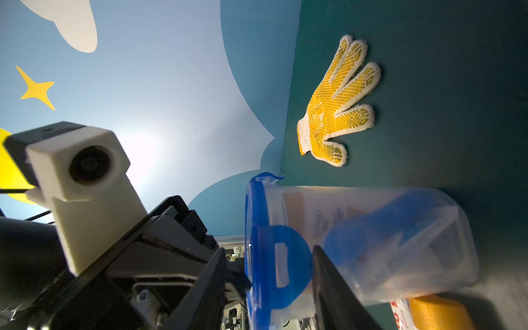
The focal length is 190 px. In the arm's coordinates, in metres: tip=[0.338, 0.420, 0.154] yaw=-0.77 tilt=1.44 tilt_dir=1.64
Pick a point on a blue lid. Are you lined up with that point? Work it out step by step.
Blue lid: at (254, 216)
Where the gripper would land, going straight down: (371, 256)
Error right in the picture ≈ 0.007 m (as if seen from straight overhead; perspective puts the point's pixel left of the landing spot)
Error up in the picture ≈ 0.020 m
Picture right, in the arm's axes = (cos(yaw), sin(yaw)) = (cos(-0.77), sin(-0.77)) = (0.718, -0.696)
Picture up, in the arm's axes = (-sin(yaw), cos(yaw)) = (0.696, 0.718)
Move = error right × picture right + error up × picture up = 0.007 × (0.718, -0.696) + 0.020 × (0.696, 0.718) = (0.019, 0.009) m
New position = tip + move = (0.338, 0.420) + (0.019, 0.009) = (0.357, 0.429) m
Distance to move = √(0.019² + 0.009²) = 0.021 m
Lined up (within 0.02 m)? 0.021 ≥ 0.02, so no
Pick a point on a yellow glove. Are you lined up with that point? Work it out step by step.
Yellow glove: at (337, 102)
Where the gripper would land, going straight down: (371, 256)
Error right in the picture ≈ -0.119 m
Error up in the picture ≈ 0.164 m
Picture right, in the arm's axes = (cos(yaw), sin(yaw)) = (cos(-0.77), sin(-0.77)) = (0.718, -0.696)
Picture up, in the arm's axes = (-sin(yaw), cos(yaw)) = (0.696, 0.718)
Move = error right × picture right + error up × picture up = -0.119 × (0.718, -0.696) + 0.164 × (0.696, 0.718) = (0.029, 0.201) m
New position = tip + move = (0.338, 0.420) + (0.029, 0.201) = (0.367, 0.621) m
Distance to move = √(0.029² + 0.201²) = 0.203 m
Lined up (within 0.02 m)? 0.203 ≥ 0.02, so no
